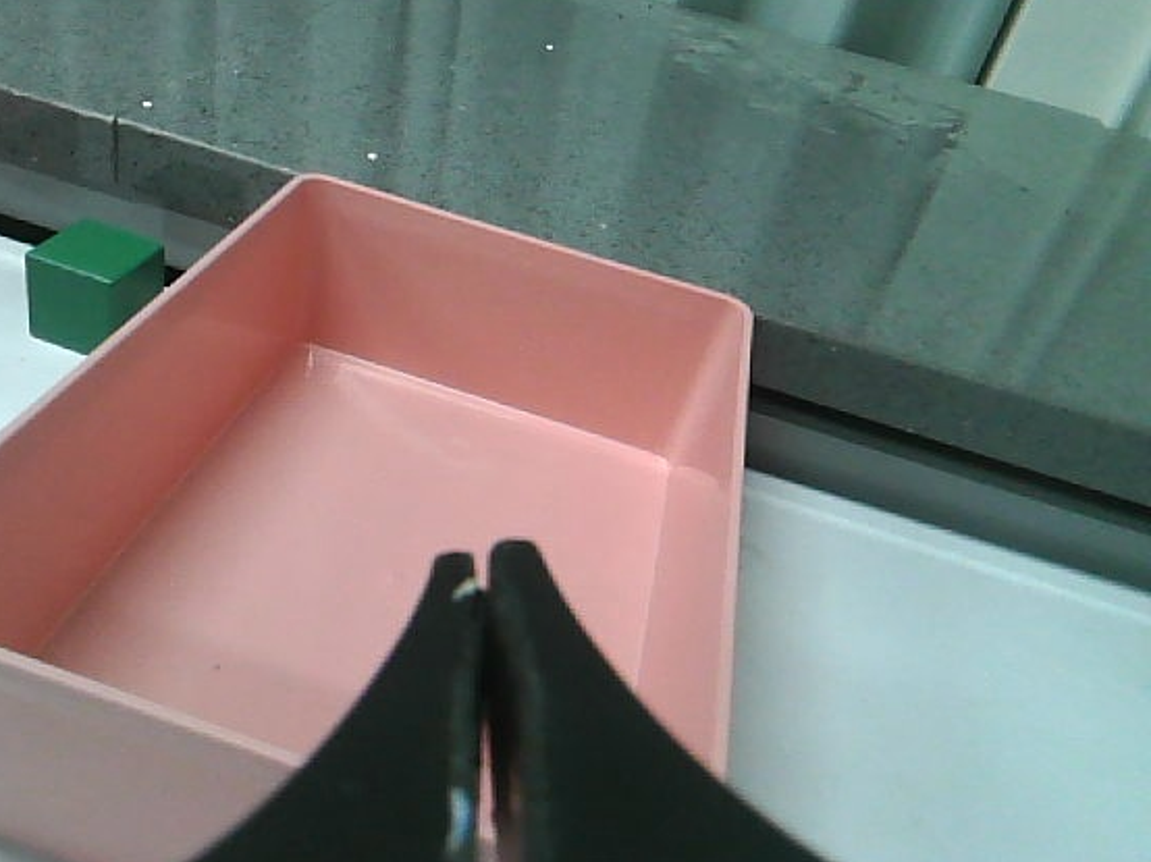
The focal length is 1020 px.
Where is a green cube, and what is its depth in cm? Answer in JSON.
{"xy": [96, 271], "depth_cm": 50.6}
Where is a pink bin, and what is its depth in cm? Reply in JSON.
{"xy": [138, 607], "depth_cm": 39.6}
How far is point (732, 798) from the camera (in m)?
0.07
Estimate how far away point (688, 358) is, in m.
0.52
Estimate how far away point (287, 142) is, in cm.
56.5
